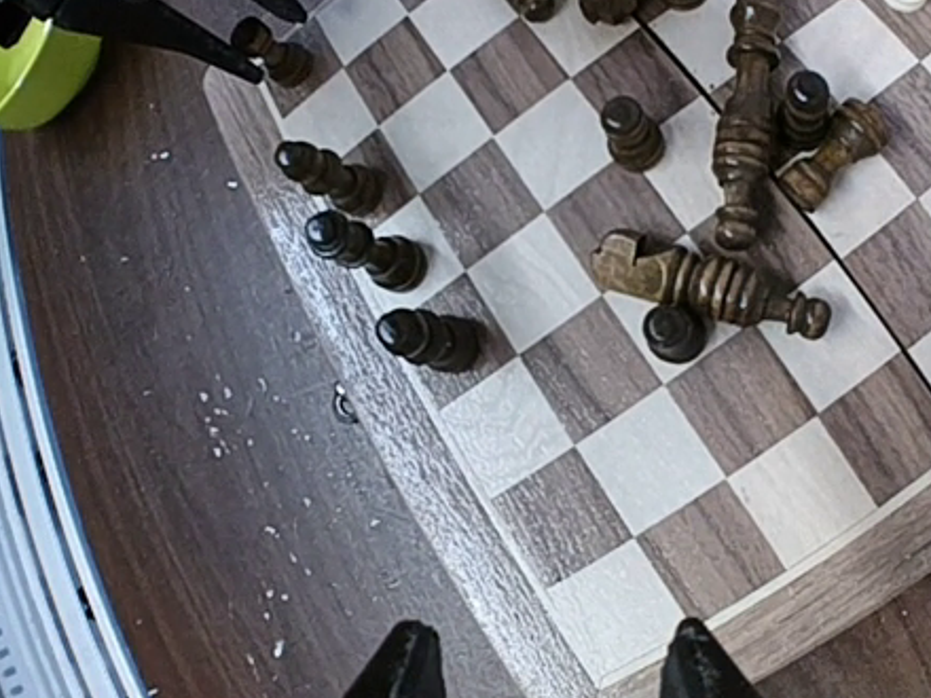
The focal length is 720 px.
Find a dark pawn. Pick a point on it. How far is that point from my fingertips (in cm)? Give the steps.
Where the fingertips would meet: at (549, 651), depth ≈ 9.2 cm
Dark pawn: at (422, 337), depth ≈ 17.8 cm
Forward = object depth - fingertip depth = 17.8 - 9.2 = 8.6 cm
Right of the fingertips ≈ -3.0 cm
Down from the fingertips ≈ -3.7 cm
Distance = sqrt(forward^2 + right^2 + down^2) = sqrt(8.6^2 + (-3.0)^2 + (-3.7)^2) = 9.8 cm
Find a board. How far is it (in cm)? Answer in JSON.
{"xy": [604, 493], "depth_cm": 19.0}
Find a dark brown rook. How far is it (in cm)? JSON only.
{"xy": [858, 134], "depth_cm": 17.3}
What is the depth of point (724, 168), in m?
0.18
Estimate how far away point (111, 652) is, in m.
0.26
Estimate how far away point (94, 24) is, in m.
0.17
